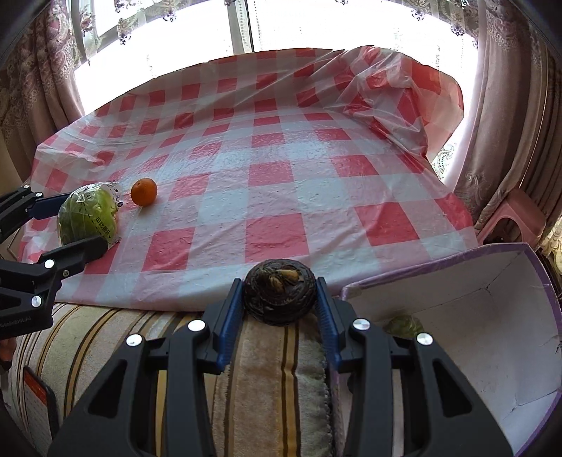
What's the camera depth reading for the spot at [221, 249]?
Around 19.8 centimeters.
Tell me the distance from the viewpoint to the spot at [141, 105].
Around 48.4 centimeters.
The spot at [244, 243] and the spot at [154, 211]: how much farther off is the second one?
Around 5.2 centimeters.
Would you say the spot at [130, 198] sits under 64 centimeters away from the camera? Write 1 for yes and 0 for no.
1
